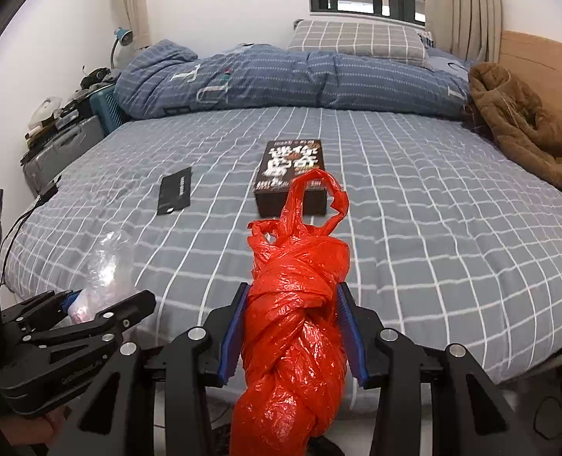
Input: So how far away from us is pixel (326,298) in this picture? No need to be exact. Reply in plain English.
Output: I'd estimate 11 cm.
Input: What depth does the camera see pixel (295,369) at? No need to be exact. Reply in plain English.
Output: The camera is 9 cm from pixel (295,369).
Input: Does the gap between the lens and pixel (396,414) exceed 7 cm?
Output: No.
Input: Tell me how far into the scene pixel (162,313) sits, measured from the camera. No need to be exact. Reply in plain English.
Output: Looks like 21 cm.
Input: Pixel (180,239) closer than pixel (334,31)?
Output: Yes.
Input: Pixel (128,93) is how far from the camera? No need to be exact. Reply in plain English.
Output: About 84 cm.
